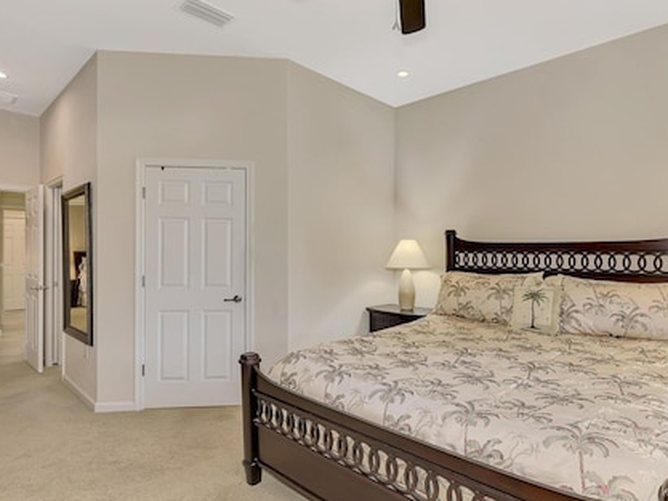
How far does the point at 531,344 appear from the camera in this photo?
8.89ft

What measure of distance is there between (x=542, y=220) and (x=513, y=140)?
83cm

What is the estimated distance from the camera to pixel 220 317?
416 cm

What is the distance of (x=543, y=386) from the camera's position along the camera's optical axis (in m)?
1.90

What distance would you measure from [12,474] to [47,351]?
9.62 ft

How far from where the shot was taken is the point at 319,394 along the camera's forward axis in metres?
2.31

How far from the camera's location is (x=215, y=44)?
12.6 feet

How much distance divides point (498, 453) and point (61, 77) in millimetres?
5251

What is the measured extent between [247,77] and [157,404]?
303 cm

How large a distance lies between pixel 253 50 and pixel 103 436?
333cm

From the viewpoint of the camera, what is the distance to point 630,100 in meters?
3.23

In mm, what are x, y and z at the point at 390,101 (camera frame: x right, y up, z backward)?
(673, 1716, -4991)

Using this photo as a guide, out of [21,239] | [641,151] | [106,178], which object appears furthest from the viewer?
[21,239]

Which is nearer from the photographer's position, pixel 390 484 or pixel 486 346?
pixel 390 484

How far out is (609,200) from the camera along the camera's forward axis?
3.37 metres

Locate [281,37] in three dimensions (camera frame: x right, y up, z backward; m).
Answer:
(-0.40, 1.73, -3.64)

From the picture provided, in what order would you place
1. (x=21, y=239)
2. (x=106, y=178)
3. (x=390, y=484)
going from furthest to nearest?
(x=21, y=239) > (x=106, y=178) > (x=390, y=484)

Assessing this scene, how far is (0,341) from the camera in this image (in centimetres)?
733

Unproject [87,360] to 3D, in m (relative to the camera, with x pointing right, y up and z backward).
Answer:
(-2.21, -1.01, -4.36)

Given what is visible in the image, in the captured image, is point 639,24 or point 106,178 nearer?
point 639,24

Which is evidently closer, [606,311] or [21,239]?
[606,311]

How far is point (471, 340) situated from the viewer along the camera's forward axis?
9.54 feet

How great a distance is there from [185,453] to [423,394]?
2.06 m
